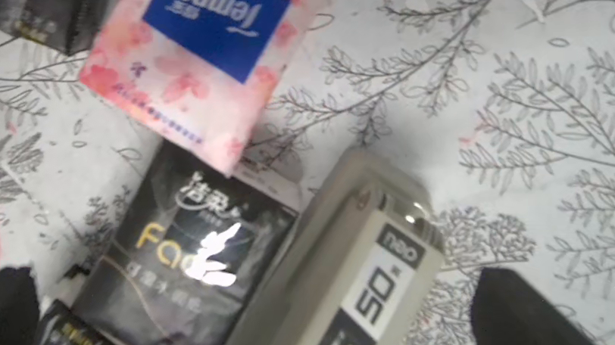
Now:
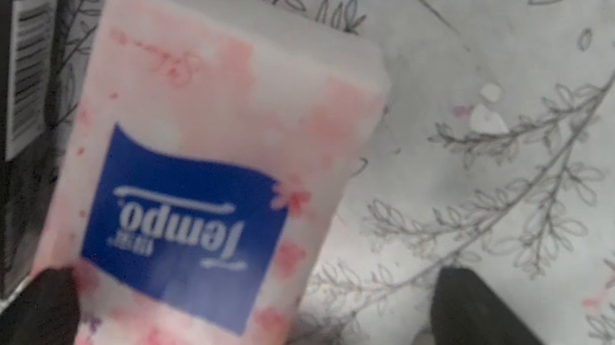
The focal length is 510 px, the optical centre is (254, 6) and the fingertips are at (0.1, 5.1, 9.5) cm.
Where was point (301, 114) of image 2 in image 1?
out of view
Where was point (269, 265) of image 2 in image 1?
[271, 36]
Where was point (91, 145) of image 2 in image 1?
out of view
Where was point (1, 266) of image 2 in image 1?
[72, 30]
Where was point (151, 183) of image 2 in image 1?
out of view
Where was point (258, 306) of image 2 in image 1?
[259, 63]
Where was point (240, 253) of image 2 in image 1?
[255, 25]
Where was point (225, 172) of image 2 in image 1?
out of view
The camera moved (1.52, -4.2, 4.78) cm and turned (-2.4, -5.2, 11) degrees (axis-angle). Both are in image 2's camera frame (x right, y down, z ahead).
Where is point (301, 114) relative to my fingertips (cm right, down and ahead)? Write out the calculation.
Match in image 1: out of view, so can't triangulate
Estimated depth ≈ 8.6 cm
Right of the camera = (x - centre x) * depth / focal length = (301 - 254) * 8.6 / 510 = 0.8 cm
Down from the camera = (y - centre y) * depth / focal length = (114 - 6) * 8.6 / 510 = 1.8 cm
Offset = (right, down, depth) - fingertips = (0.8, 1.8, 8.6) - (0.1, 5.1, 9.5) = (0.7, -3.3, -0.9) cm
If I closed now, would that point be between the fingertips? no
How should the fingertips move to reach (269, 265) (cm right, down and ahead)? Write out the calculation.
Match in image 1: (271, 36)
Lens distortion: small
Without the rotation = (271, 36) rotated by (2.4, 5.2, -11) degrees = (321, 7)
Disparity in y = 7 - 265 = -258 px
Pixels from centre = 7 - 6 = 1 px
Depth = (focal length * move down - pixels from centre * move ahead) / disparity = (510 * (-4.2) - 1 * 4.78) / (-258) = (-2142 - 4.78) / (-258) = -2146.78 / (-258) = 8.3 cm
Right of the camera ≈ 0.2 cm
Down from the camera ≈ 3.9 cm
Offset = (right, down, depth) - fingertips = (0.2, 3.9, 8.3) - (0.1, 5.1, 9.5) = (0.1, -1.2, -1.2) cm
If I closed now, would that point be between the fingertips? maybe
